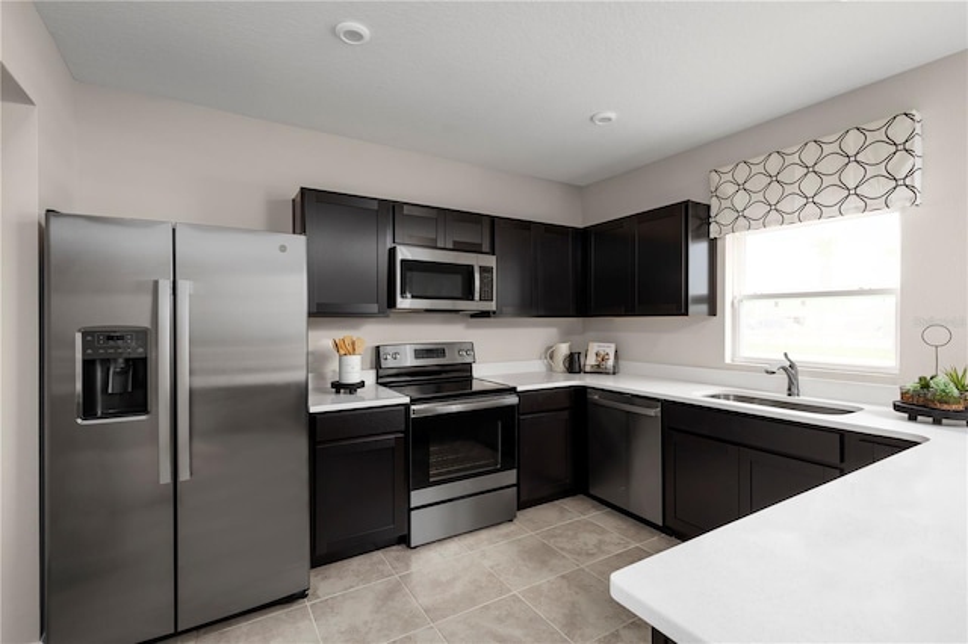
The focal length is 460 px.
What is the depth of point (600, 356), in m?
3.918
